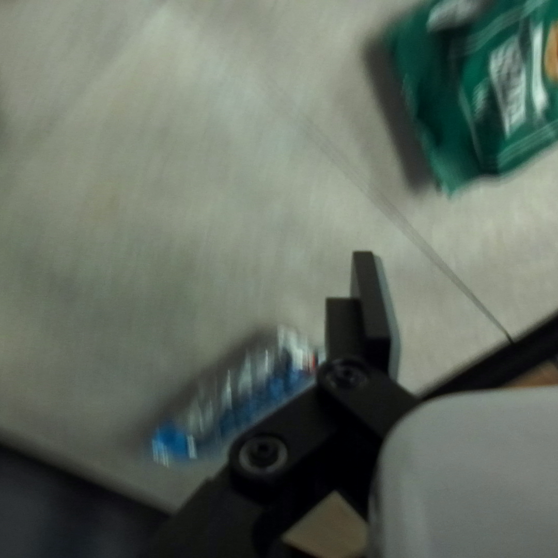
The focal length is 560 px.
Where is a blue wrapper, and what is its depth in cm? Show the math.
Location: (232, 403)
Opposite edges: (153, 458), (307, 341)
Apparent size = √((307 − 153)² + (458 − 341)²) = 193 px
Physical size ≈ 13.1 cm
Distance = focal length × physical size ÷ apparent size = 560 × 13.1 ÷ 193 = 38.0 cm
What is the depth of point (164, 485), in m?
0.436
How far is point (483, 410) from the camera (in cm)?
7.8
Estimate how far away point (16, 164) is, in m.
0.270
